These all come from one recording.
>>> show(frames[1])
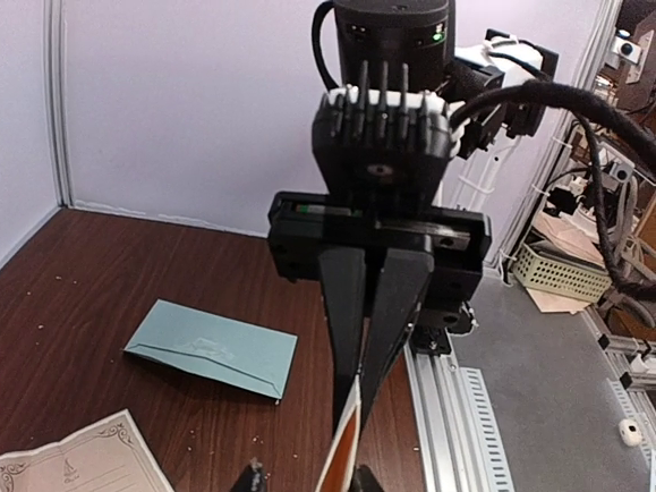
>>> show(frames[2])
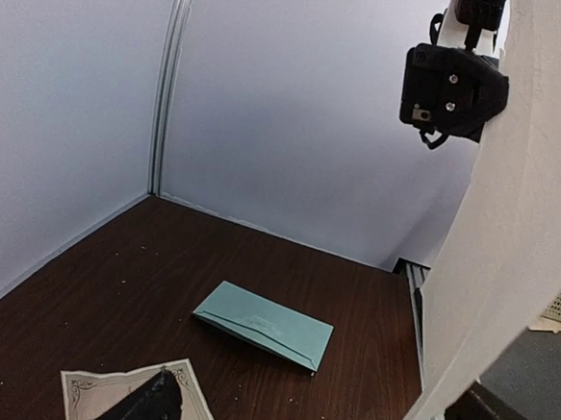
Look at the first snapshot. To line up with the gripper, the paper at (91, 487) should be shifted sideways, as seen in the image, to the right.
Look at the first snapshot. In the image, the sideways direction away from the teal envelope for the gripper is right.
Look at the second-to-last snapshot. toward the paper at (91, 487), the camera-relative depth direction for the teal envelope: closer
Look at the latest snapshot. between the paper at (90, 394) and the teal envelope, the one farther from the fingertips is the teal envelope.
